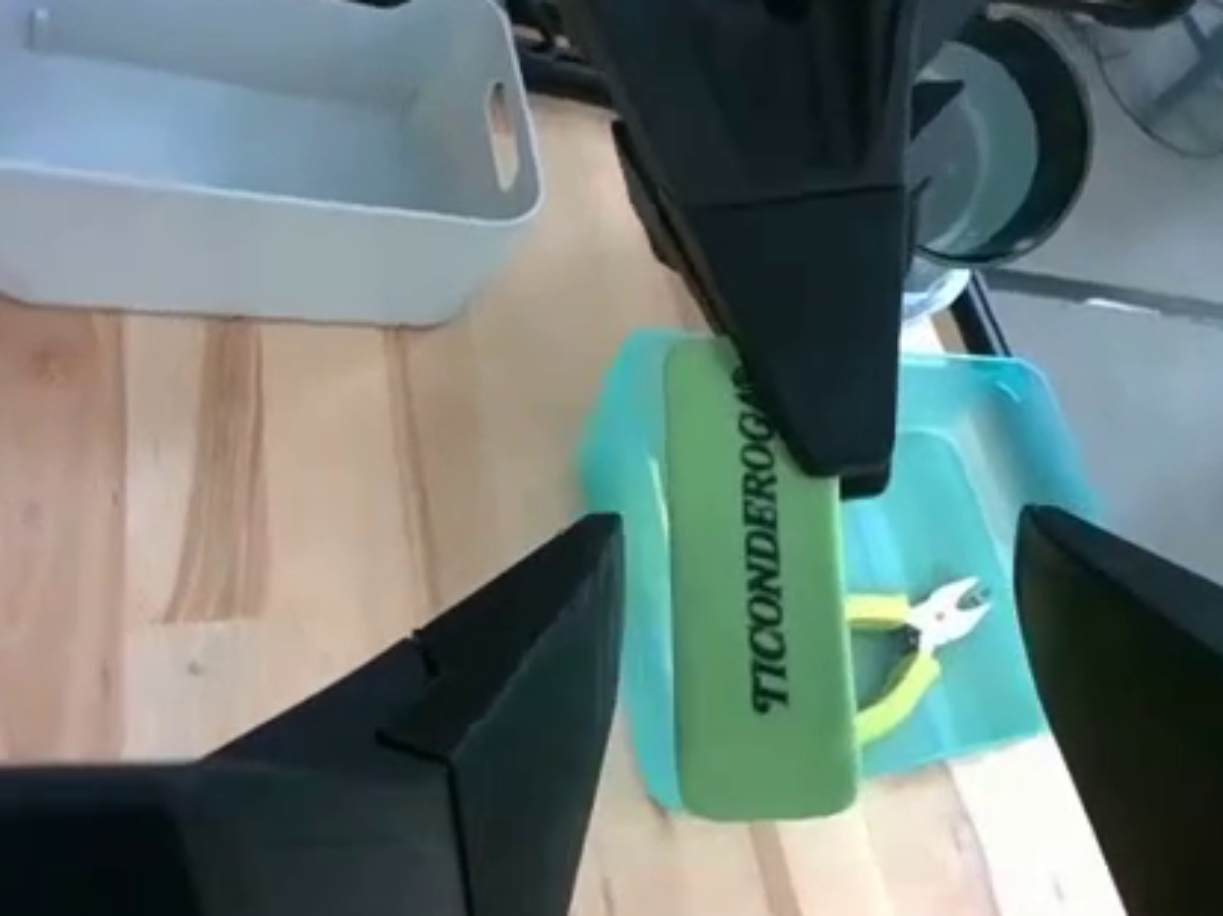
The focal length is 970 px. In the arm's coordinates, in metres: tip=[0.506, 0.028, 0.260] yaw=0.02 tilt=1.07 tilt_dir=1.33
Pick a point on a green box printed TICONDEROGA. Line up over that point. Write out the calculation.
Green box printed TICONDEROGA: at (760, 610)
Going straight down, the gripper lands at: (810, 589)
Gap right in the picture ≈ -0.005 m
Gap up in the picture ≈ -0.002 m
Picture right, in the arm's axes = (cos(yaw), sin(yaw)) = (cos(0.02), sin(0.02)) = (1.000, 0.020)
Picture up, in the arm's axes = (-sin(yaw), cos(yaw)) = (-0.020, 1.000)
Move = gap right × picture right + gap up × picture up = -0.005 × (1.000, 0.020) + (-0.002) × (-0.020, 1.000) = (-0.005, -0.002) m
Target = tip + move = (0.506, 0.028) + (-0.005, -0.002) = (0.501, 0.026) m
Distance to move = √((-0.005)² + (-0.002)²) = 0.005 m
Lined up already (within 0.02 m)? 0.005 < 0.02, so yes
